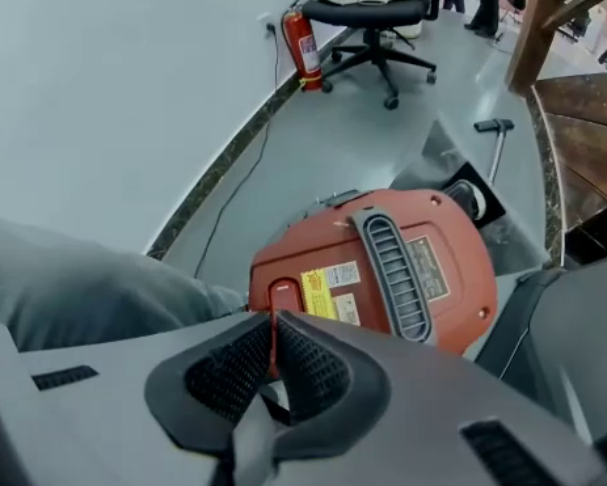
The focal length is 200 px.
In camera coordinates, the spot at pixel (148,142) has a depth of 19.7 inches.
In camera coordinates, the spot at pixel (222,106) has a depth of 26.2 inches.
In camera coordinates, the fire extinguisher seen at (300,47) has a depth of 28.0 inches.
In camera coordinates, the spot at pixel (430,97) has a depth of 32.5 inches.
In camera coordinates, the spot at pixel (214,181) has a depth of 32.5 inches.
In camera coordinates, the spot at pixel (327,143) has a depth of 32.7 inches.
